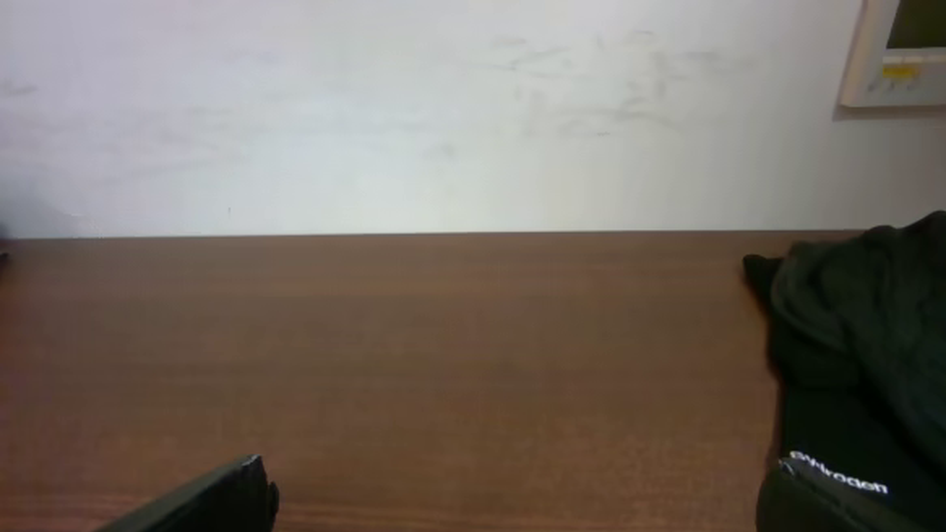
**Question:** lateral delta fingertips to the black garment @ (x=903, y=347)
(in millimeters) Roughly is fine. Leave out the unit. Use signs: + is right.
**Answer:** +278

**Question:** Moving forward 570 millimeters along where it's aimed, does the hand stay short of the black garment? (yes/no)
**Answer:** no

